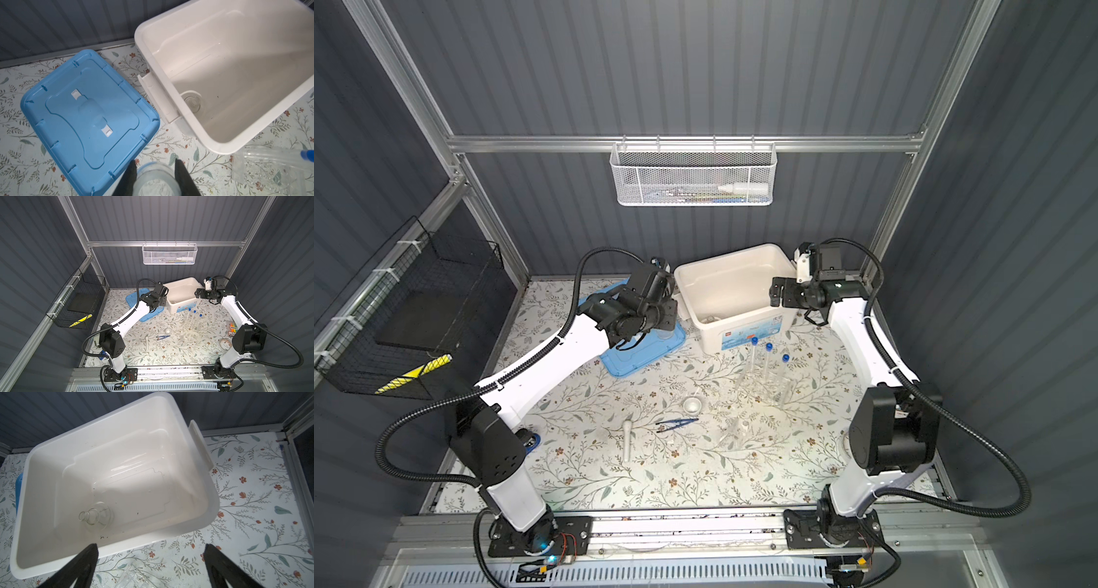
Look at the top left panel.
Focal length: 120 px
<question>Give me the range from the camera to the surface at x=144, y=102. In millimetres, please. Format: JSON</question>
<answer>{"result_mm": 345}</answer>
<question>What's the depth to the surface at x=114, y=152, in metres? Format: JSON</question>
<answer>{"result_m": 0.303}</answer>
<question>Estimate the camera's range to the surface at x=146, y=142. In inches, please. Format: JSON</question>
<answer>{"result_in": 12.2}</answer>
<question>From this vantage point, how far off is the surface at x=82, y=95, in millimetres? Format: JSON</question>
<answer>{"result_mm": 349}</answer>
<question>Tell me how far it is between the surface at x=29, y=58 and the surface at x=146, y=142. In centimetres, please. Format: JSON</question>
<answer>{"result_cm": 46.9}</answer>
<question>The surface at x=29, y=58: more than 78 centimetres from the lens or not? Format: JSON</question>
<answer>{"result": false}</answer>
